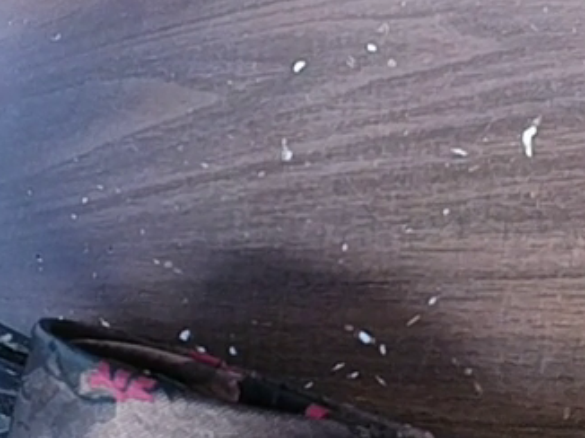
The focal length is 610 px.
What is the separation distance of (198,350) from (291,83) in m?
0.07

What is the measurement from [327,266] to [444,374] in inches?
1.48

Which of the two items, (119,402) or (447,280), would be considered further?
(447,280)

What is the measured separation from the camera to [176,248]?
16.8cm

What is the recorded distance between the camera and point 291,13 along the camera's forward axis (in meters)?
0.17

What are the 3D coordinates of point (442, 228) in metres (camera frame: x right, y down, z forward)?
(0.032, 0.002, 0.129)

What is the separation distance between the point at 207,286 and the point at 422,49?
82 mm

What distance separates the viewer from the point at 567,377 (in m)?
0.11

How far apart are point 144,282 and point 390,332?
3.00 inches

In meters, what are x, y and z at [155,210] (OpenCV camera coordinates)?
(-0.040, -0.002, 0.176)

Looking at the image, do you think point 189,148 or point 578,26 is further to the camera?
point 189,148

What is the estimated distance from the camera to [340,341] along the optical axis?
0.13 metres

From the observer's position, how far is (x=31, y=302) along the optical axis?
197mm

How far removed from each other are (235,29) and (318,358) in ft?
0.34

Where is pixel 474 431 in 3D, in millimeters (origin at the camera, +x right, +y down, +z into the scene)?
(37, 42, 113)

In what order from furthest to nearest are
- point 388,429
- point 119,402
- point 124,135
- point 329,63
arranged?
point 124,135 → point 329,63 → point 388,429 → point 119,402

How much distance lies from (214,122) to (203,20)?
0.133 feet

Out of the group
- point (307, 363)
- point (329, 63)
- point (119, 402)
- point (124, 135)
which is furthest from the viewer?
point (124, 135)

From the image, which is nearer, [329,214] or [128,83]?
[329,214]

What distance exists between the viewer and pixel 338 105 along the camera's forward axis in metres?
0.15

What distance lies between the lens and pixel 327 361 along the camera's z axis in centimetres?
13.4

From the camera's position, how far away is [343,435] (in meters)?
0.09

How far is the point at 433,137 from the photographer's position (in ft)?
0.45
